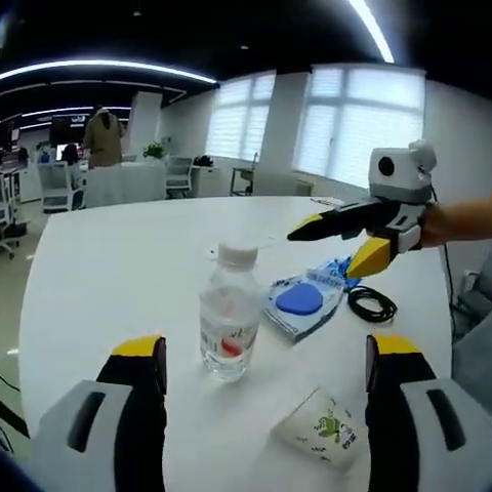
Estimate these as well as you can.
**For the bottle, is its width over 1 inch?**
yes

